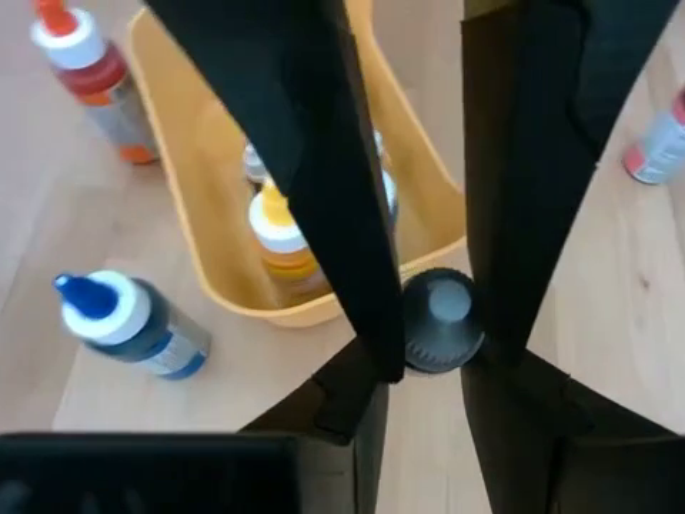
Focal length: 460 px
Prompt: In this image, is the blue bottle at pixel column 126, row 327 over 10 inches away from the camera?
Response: nope

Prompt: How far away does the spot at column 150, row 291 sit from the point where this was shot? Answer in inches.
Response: 8.1 inches

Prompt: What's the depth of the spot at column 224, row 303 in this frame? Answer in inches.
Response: 7.8 inches

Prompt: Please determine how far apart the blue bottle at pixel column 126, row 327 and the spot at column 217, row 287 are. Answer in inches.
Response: 1.5 inches

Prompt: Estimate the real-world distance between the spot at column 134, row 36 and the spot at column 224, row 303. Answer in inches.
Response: 6.5 inches

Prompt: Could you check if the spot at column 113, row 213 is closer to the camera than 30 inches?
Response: yep

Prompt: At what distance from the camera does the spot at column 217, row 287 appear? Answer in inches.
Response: 8.3 inches

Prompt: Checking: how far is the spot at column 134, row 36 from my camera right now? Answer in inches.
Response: 10.3 inches

